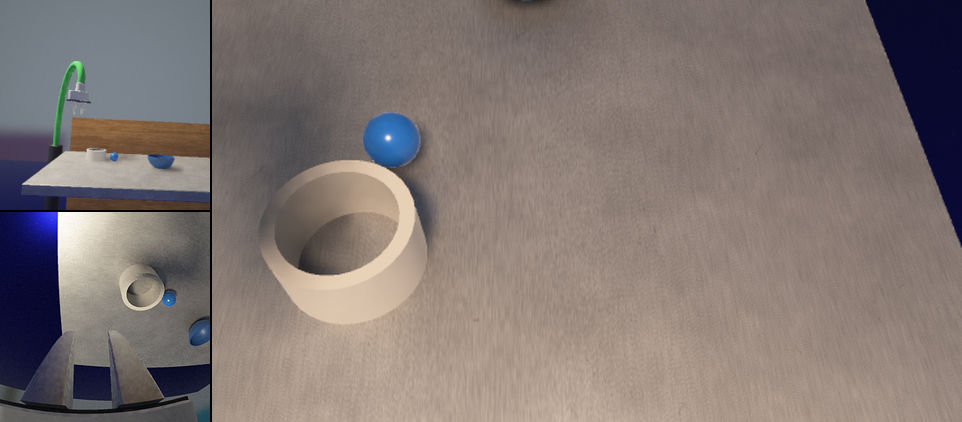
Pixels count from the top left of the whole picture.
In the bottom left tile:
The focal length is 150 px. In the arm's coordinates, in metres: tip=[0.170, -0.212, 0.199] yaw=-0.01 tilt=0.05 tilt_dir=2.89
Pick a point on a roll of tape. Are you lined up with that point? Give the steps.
Roll of tape: pixel (145, 298)
Where the gripper would land: (95, 252)
Gap right in the image: about 0.121 m
Gap up in the image: about -0.103 m
Image right, in the arm's axes = (cos(yaw), sin(yaw)) = (cos(-0.01), sin(-0.01)) = (1.000, -0.010)
Image up, in the arm's axes = (-sin(yaw), cos(yaw)) = (0.010, 1.000)
Move = gap right * image right + gap up * image up = 0.121 * (1.000, -0.010) + (-0.103) * (0.010, 1.000) = (0.120, -0.104) m
Goal = tip + move = (0.170, -0.212) + (0.120, -0.104) = (0.290, -0.316) m
Length of the move = sqrt(0.120^2 + (-0.104)^2) = 0.159 m
Lined up (within 0.02 m)? 0.159 >= 0.02, so no
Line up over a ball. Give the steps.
Ball: pixel (169, 299)
Where the gripper would land: (95, 252)
Gap right in the image: about 0.177 m
Gap up in the image: about -0.090 m
Image right, in the arm's axes = (cos(yaw), sin(yaw)) = (cos(-0.01), sin(-0.01)) = (1.000, -0.010)
Image up, in the arm's axes = (-sin(yaw), cos(yaw)) = (0.010, 1.000)
Move = gap right * image right + gap up * image up = 0.177 * (1.000, -0.010) + (-0.090) * (0.010, 1.000) = (0.176, -0.092) m
Goal = tip + move = (0.170, -0.212) + (0.176, -0.092) = (0.346, -0.304) m
Length of the move = sqrt(0.176^2 + (-0.092)^2) = 0.199 m
Lined up to begin with (within 0.02 m)? 0.199 >= 0.02, so no
